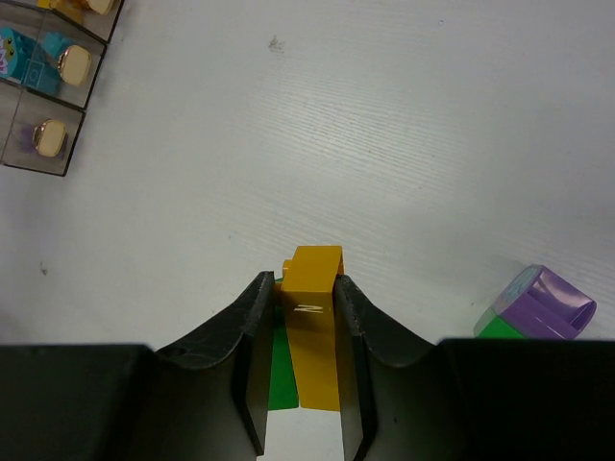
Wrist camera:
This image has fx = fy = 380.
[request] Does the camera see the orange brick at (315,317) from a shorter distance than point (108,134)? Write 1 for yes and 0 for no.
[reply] 1
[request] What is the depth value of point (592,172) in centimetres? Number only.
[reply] 24.2
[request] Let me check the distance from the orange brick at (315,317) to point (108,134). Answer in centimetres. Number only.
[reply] 37.0
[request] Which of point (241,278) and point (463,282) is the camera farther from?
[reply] point (241,278)
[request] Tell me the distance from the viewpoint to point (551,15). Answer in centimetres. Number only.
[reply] 25.8
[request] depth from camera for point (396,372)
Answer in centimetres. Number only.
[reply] 4.2
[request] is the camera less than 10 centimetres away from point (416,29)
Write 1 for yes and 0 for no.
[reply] 0
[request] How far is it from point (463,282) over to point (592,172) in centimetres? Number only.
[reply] 10.8
